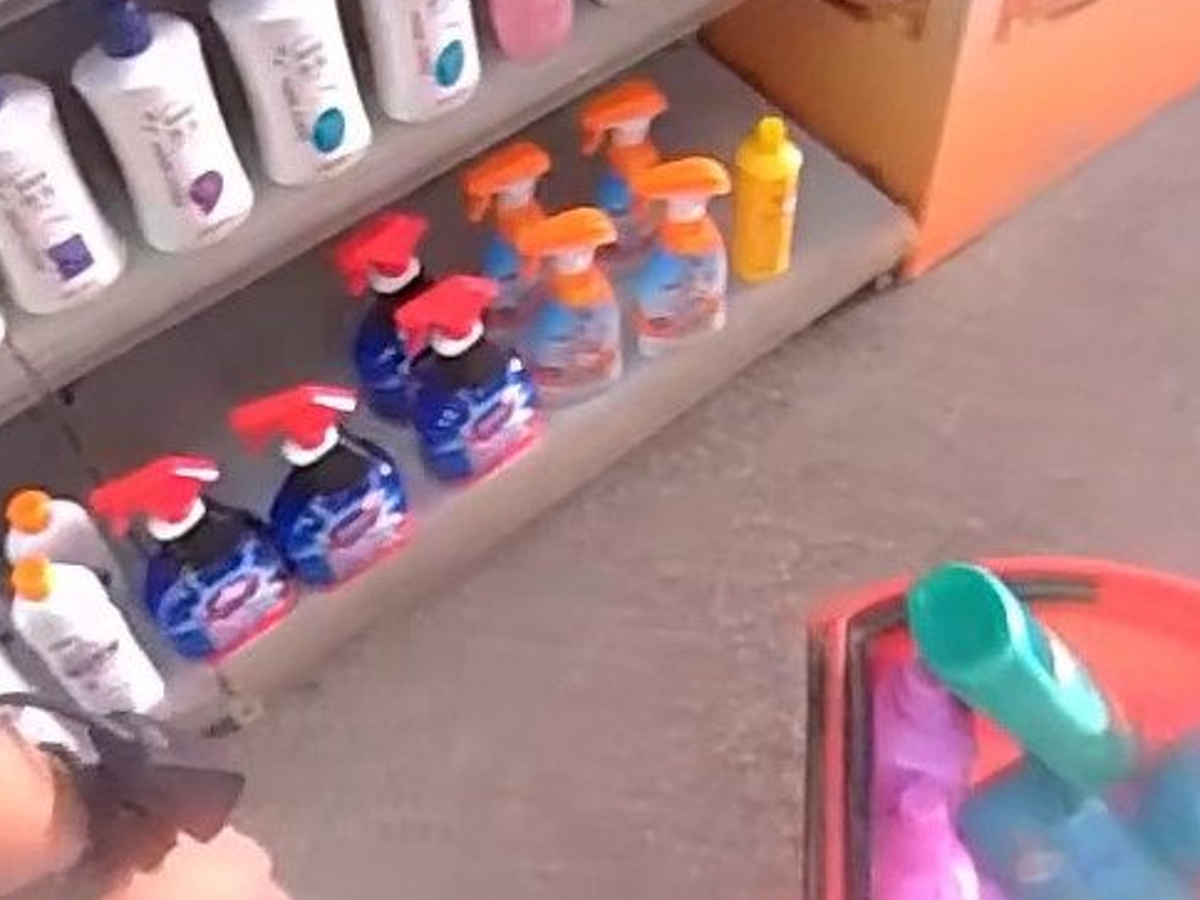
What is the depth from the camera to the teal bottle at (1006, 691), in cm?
89.9
